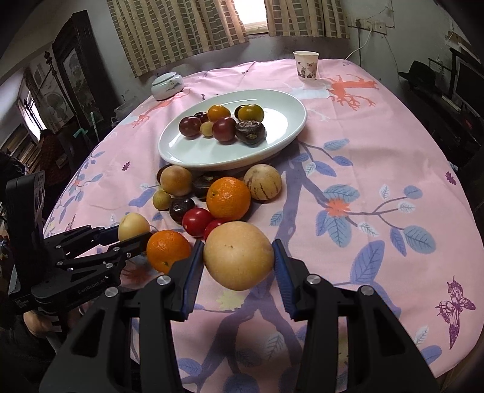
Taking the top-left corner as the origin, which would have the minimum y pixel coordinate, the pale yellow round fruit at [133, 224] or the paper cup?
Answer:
The paper cup
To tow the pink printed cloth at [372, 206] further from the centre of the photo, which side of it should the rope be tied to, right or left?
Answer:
Right
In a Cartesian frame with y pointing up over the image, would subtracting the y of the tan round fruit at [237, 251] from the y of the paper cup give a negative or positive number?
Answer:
Positive
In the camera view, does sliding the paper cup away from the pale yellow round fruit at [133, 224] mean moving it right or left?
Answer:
Right
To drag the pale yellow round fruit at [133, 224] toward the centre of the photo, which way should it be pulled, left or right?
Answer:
Right
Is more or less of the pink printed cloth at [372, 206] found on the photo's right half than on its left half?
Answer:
More
